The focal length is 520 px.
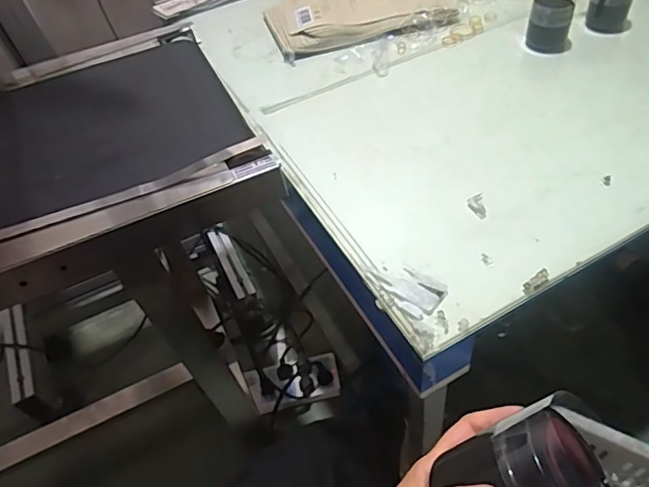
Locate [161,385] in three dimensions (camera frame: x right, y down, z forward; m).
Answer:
(-0.317, 0.283, 1.062)

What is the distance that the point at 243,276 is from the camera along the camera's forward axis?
1.170 m

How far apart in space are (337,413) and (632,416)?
628mm

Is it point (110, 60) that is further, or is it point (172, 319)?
point (172, 319)

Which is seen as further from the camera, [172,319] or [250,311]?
[172,319]

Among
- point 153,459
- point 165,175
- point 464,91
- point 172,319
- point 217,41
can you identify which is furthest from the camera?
point 172,319

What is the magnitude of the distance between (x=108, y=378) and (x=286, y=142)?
2.463ft

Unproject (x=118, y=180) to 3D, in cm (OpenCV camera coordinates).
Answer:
(-22.3, -6.9, 60.5)

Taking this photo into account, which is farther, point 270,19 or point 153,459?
point 153,459

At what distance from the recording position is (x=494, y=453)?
0.237m

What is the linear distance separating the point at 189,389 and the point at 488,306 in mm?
760

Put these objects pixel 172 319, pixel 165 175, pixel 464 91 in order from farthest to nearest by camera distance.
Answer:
pixel 172 319 → pixel 464 91 → pixel 165 175

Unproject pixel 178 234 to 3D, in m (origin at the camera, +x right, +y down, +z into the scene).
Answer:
(-0.160, -0.009, 0.604)

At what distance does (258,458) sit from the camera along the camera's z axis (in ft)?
3.572

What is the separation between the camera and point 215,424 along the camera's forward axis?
3.628 feet

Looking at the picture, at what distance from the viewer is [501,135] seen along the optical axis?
0.708 meters

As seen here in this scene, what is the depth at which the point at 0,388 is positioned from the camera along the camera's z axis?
119.8cm

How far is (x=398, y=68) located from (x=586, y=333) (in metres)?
0.702

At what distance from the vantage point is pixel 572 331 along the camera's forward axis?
1.098 m

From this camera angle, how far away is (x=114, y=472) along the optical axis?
3.565ft

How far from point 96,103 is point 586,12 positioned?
2.565ft

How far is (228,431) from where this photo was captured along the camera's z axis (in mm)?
1100

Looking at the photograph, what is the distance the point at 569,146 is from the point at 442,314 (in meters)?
0.324
